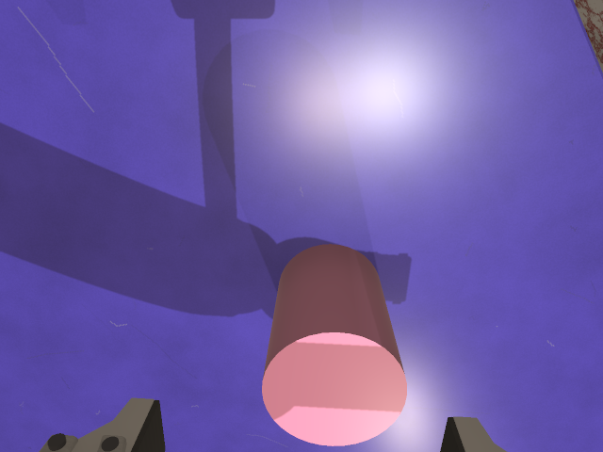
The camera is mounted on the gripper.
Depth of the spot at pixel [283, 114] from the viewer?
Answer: 8.1 inches
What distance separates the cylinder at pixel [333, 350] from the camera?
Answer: 6.3 inches
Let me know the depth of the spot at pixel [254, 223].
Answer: 8.9 inches
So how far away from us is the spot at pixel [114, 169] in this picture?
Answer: 8.6 inches
